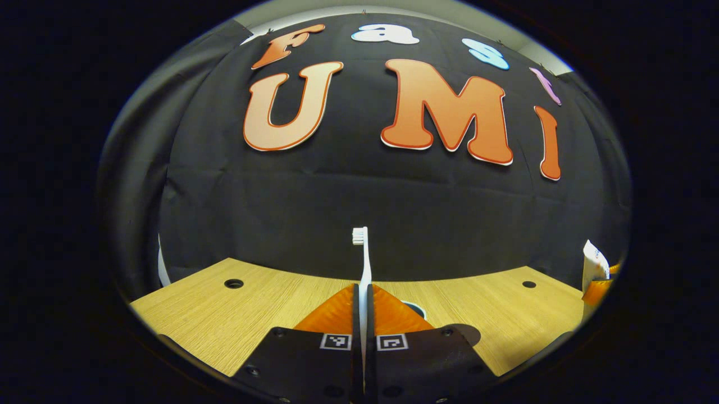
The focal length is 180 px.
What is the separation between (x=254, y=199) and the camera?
18.39 inches

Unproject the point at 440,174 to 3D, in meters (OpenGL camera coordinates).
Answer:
(0.203, 0.088, -0.409)

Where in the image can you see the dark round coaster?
[471,333]

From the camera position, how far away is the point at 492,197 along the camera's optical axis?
0.422 m

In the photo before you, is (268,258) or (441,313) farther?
(268,258)

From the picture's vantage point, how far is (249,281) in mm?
376

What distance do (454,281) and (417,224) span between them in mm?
232

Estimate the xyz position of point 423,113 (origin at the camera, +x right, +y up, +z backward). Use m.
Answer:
(0.166, 0.267, -0.380)

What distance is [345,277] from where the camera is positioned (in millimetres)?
480

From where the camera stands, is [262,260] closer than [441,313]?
No

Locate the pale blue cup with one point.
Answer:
(418, 308)

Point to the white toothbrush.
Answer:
(365,263)

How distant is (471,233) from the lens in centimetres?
43.6

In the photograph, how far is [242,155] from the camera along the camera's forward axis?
446mm

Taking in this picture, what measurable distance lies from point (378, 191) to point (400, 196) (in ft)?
0.182

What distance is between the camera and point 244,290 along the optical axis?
1.064 ft

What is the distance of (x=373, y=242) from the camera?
0.451 meters

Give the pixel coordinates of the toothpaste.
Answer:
(594, 262)

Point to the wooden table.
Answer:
(213,315)

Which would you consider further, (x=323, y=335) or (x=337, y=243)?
(x=337, y=243)

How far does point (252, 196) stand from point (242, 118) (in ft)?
0.960

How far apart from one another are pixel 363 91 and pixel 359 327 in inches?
20.18
